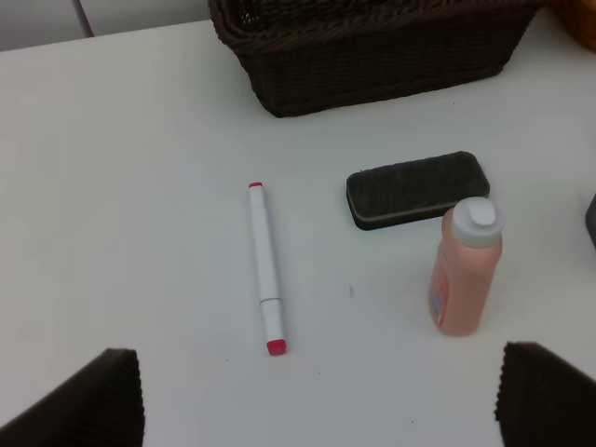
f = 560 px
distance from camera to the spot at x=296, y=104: 523 mm.
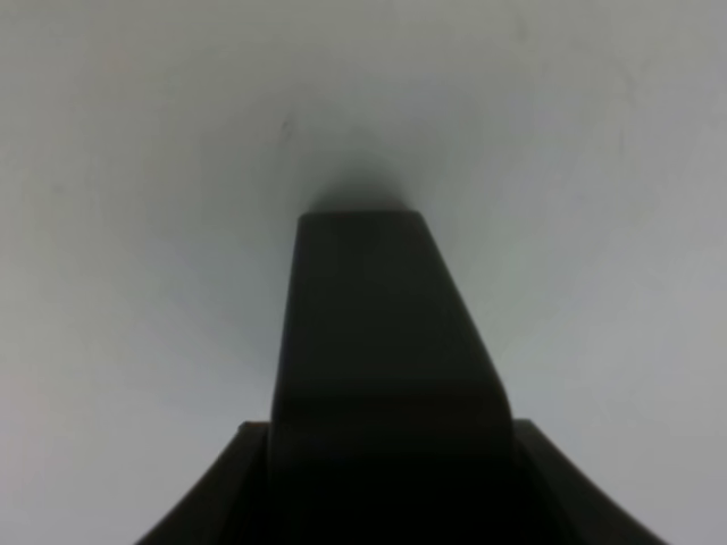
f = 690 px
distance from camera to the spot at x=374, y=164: 177 mm.
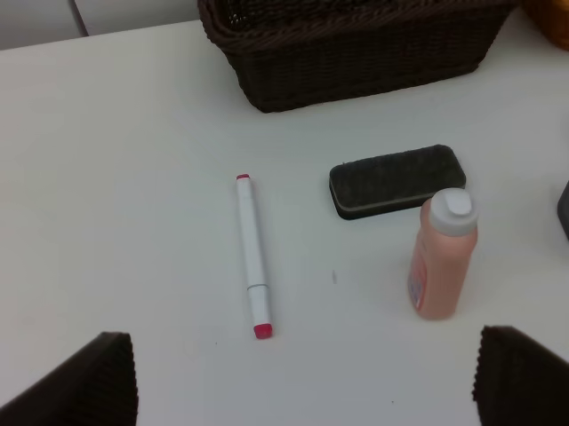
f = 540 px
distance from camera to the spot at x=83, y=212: 473 mm.
